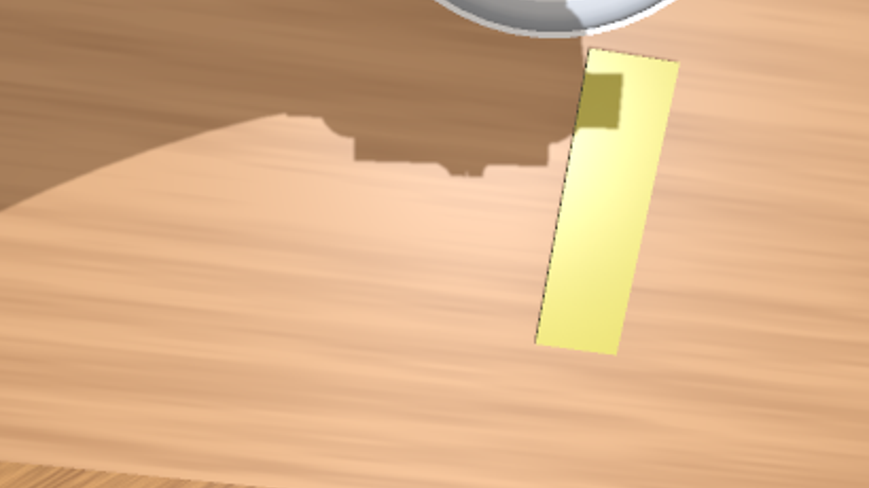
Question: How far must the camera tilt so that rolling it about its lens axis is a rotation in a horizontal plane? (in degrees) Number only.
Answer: 14

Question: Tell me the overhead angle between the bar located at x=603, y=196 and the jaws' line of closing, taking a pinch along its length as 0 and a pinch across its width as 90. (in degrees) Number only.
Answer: 83

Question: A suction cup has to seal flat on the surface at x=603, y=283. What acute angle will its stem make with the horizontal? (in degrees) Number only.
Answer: 90

